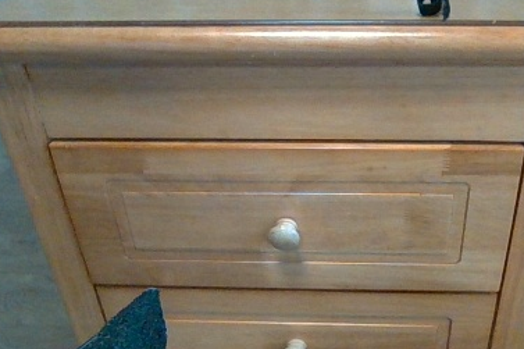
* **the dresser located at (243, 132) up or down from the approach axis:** Down
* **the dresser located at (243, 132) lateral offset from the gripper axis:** Left 7.9 centimetres
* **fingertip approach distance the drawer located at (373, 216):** 30.3 centimetres
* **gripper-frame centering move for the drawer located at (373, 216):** Right 2.1 centimetres, down 17.9 centimetres
